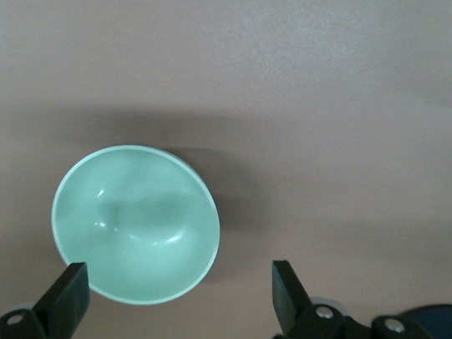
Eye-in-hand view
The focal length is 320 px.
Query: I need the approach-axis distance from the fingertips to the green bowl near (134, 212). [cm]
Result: 13.8
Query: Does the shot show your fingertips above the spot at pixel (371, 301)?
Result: yes
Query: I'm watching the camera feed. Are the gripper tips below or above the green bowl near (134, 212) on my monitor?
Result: below
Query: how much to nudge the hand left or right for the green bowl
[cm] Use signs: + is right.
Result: -5.1
